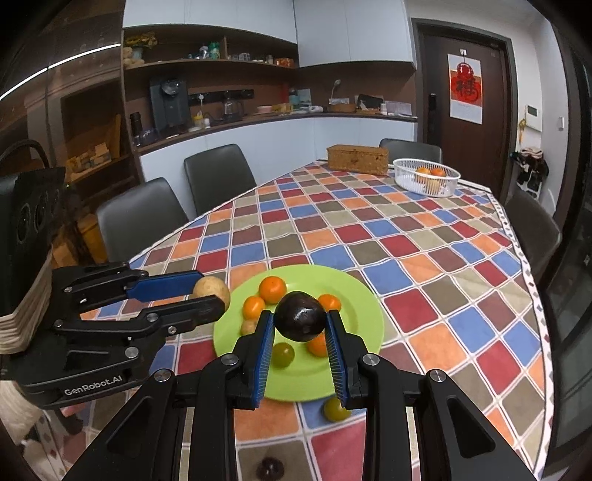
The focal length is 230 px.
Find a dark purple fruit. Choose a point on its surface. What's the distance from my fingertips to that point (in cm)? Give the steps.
Where the fingertips would meet: at (301, 317), depth: about 12.9 cm
Dark purple fruit: at (300, 320), depth: about 11.7 cm
Ahead = object depth - fingertip depth = 11.7 - 12.9 = -1.2 cm
Right of the fingertips: about 0.0 cm
Down from the fingertips: about -0.2 cm
Distance = sqrt(ahead^2 + right^2 + down^2) = sqrt((-1.2)^2 + 0.0^2 + (-0.2)^2) = 1.2 cm
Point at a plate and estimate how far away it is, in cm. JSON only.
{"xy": [366, 318], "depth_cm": 27.7}
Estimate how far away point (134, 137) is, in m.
0.871
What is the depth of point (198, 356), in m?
0.258
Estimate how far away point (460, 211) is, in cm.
55.3
